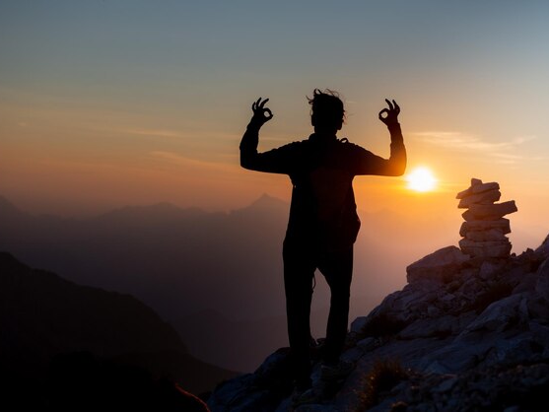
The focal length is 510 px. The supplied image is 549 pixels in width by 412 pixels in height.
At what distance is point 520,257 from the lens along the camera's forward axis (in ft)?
62.4

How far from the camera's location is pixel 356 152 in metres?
6.11

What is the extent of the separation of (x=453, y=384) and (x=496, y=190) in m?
16.5

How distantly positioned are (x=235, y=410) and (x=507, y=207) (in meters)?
12.7

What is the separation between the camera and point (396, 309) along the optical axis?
1952cm

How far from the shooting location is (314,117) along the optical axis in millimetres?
6160

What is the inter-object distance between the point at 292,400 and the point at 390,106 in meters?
5.03

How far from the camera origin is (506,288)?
52.9ft

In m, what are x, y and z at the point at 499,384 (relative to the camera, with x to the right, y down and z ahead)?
(2.07, 1.65, 4.68)

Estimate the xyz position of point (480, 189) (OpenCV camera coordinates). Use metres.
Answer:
(8.07, -0.64, 19.90)

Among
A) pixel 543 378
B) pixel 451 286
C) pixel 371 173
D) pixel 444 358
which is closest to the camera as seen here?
pixel 543 378

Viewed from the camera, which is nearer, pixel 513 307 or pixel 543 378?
pixel 543 378

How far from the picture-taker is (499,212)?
19859 mm

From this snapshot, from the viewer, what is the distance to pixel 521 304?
12.4 meters

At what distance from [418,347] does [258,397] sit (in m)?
5.71

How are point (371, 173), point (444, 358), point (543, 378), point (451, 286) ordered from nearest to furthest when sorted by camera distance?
point (543, 378), point (371, 173), point (444, 358), point (451, 286)

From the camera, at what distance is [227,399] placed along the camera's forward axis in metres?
18.4

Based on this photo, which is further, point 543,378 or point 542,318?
point 542,318

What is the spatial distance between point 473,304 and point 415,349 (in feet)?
10.7

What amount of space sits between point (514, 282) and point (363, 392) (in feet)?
38.2

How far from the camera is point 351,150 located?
20.0ft

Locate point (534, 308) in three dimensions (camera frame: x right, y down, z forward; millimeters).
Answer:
(6030, 2361, 11766)

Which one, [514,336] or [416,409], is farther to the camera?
[514,336]
